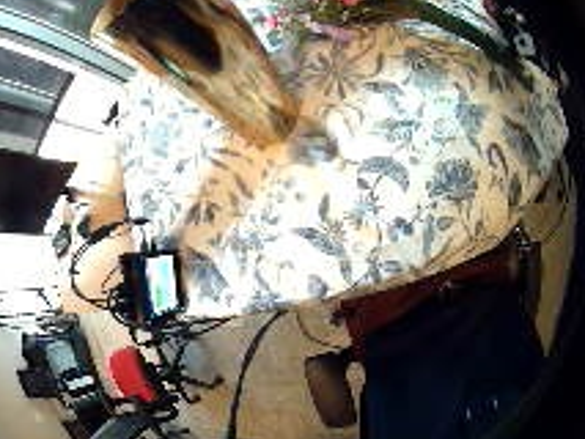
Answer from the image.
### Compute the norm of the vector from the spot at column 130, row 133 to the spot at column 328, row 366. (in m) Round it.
around 0.76 m

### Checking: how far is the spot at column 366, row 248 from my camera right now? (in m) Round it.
around 0.29 m

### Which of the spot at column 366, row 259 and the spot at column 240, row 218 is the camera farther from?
the spot at column 240, row 218

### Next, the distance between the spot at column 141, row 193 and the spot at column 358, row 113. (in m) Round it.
around 0.47 m

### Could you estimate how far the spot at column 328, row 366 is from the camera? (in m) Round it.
around 0.41 m

